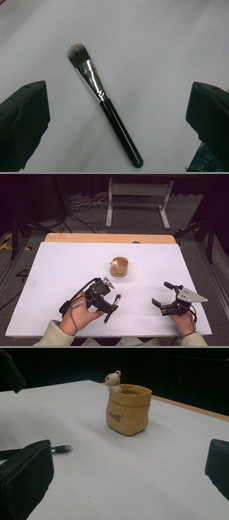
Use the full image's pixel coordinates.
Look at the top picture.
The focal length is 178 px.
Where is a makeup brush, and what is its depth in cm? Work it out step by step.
Pixel: (108, 108)
Endpoints: (72, 45), (142, 162)
Span in pixels = √((142 - 72)² + (162 - 45)²) = 136 px
True span ≈ 14.4 cm
Depth = focal length · true span / span in pixels = 178 · 14.4 / 136 = 18.8 cm
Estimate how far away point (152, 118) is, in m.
0.193
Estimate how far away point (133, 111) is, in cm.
19.2
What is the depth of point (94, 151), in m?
0.180
